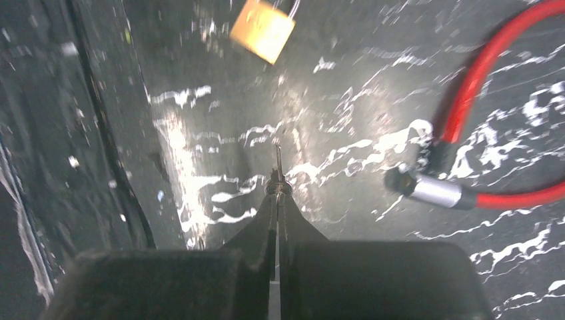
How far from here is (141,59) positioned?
200 mm

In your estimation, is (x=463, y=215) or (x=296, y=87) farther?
(x=463, y=215)

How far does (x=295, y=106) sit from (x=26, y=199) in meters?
0.203

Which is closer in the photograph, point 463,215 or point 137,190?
point 137,190

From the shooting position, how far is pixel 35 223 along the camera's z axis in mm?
204

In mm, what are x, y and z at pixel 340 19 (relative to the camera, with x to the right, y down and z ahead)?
(44, -109, 217)

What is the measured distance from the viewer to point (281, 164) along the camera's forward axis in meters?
0.226

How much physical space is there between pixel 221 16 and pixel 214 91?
53 mm

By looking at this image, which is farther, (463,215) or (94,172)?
(463,215)

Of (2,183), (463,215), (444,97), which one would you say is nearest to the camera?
(2,183)

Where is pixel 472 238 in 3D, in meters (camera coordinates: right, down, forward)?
(0.175, 0.070, 0.265)

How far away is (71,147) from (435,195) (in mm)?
274

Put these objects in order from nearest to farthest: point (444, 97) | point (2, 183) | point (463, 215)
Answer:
point (2, 183) < point (444, 97) < point (463, 215)

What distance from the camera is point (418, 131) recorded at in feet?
0.788

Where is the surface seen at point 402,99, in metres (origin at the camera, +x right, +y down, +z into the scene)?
(0.097, -0.052, 0.234)

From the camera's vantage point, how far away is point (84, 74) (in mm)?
199

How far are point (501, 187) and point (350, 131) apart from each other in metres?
0.157

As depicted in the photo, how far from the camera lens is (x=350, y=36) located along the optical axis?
0.721ft

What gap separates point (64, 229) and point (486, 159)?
0.347 metres

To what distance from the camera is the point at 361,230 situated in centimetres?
24.6

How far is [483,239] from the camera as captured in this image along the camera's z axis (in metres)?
0.267

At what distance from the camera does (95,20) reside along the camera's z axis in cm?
19.5

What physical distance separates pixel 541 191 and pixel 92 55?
1.274ft
